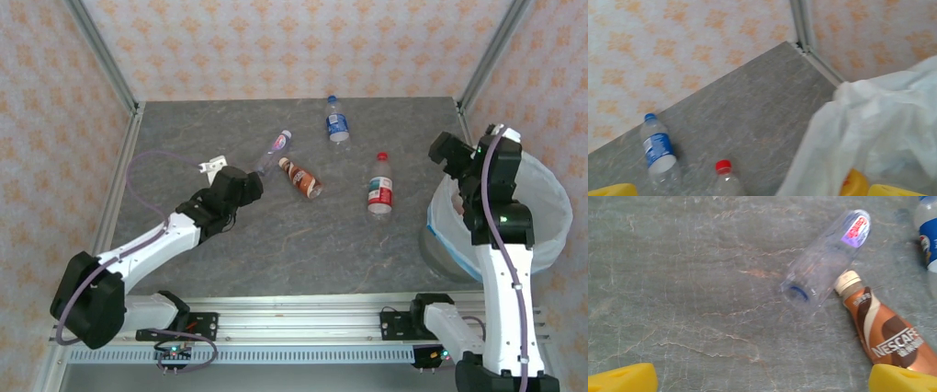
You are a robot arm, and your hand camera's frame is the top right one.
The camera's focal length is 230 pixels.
TCP to the white bag seen at (866,139) along tool axis = 6.1 cm
forward distance from fingertips along the gripper's pointing direction to the yellow-capped bottle seen at (853,188) = 6.4 cm
the white bag seen at (866,139) L-R distance from jaws = right by 7.8 cm
